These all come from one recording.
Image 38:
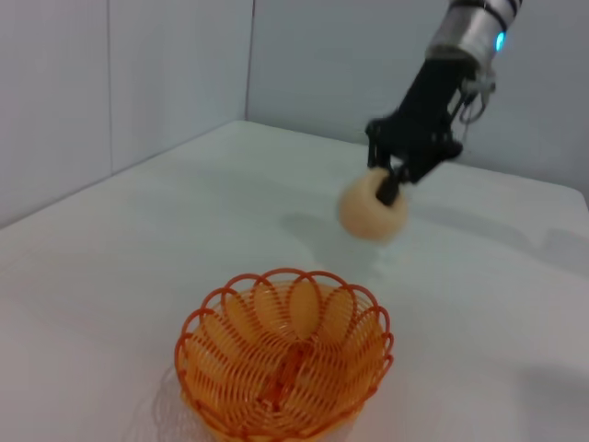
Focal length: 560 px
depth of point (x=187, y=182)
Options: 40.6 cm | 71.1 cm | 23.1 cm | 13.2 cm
71.1 cm
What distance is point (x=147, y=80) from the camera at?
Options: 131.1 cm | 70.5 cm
70.5 cm
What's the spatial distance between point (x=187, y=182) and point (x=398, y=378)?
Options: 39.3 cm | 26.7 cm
39.3 cm
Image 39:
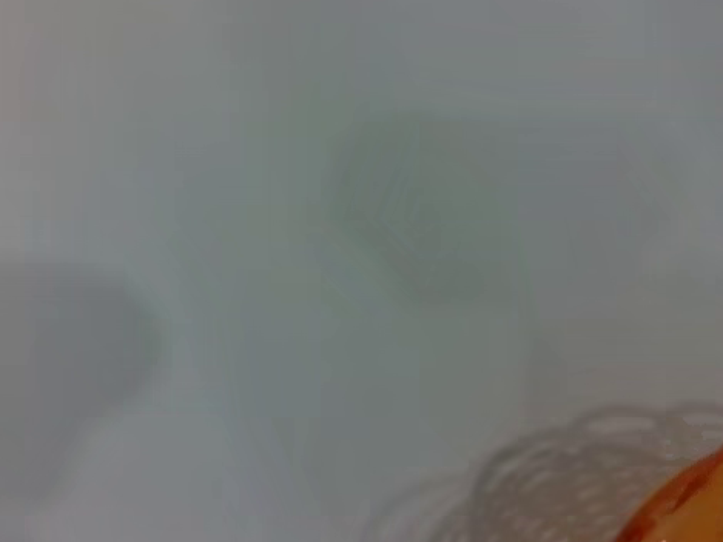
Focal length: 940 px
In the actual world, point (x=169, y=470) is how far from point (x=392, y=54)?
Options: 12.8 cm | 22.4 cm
12.8 cm
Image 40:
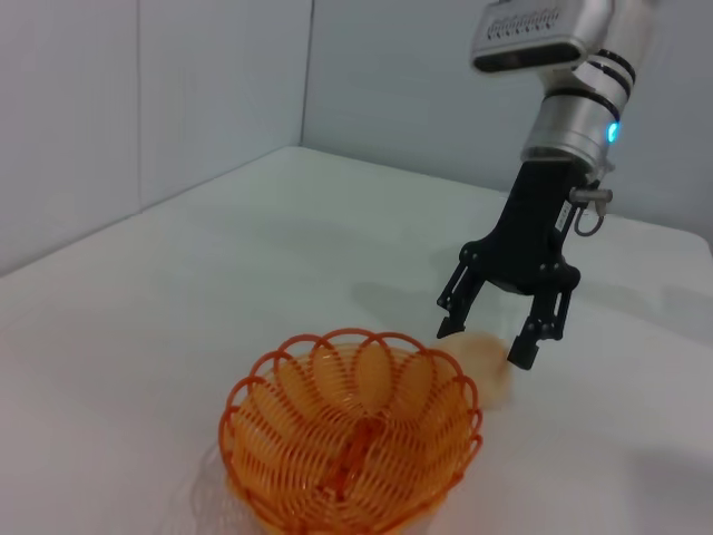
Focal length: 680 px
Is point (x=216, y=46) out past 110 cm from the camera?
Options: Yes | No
No
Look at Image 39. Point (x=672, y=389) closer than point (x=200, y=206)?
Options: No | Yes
No
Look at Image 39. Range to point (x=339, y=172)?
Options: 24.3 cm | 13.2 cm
24.3 cm
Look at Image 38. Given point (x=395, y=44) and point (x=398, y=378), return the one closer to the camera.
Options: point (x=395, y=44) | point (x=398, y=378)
point (x=398, y=378)
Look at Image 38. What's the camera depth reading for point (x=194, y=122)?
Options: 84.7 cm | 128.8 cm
84.7 cm
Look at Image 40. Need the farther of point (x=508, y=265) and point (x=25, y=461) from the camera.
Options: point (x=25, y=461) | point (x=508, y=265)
point (x=508, y=265)
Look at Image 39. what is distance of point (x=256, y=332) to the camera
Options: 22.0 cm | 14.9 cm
22.0 cm
